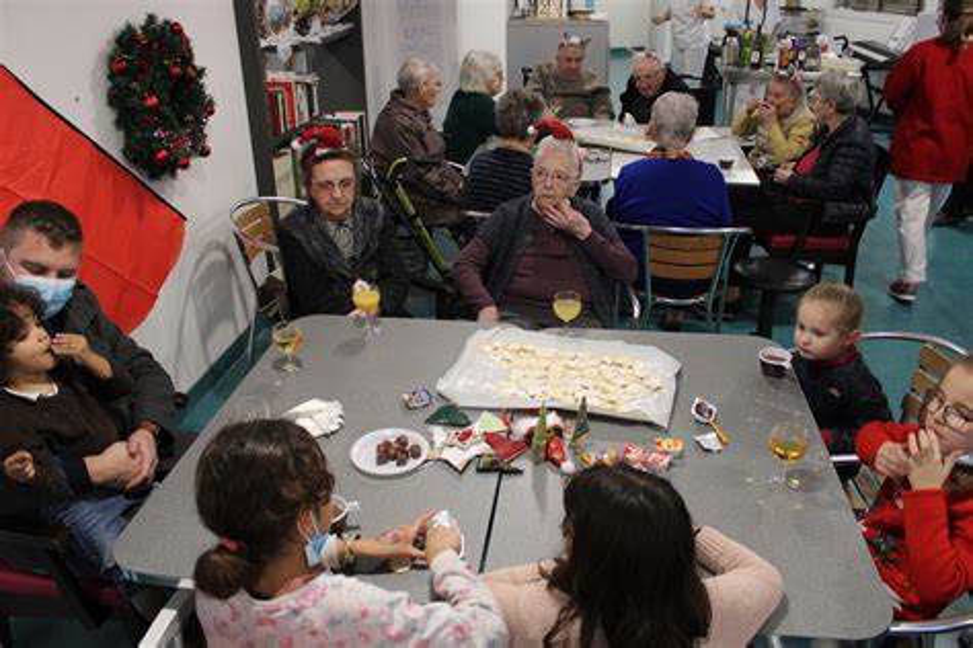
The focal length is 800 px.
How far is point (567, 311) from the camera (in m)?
2.277
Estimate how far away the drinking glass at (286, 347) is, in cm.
213.7
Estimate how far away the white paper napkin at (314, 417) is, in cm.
188.2
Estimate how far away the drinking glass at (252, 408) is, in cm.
188.7
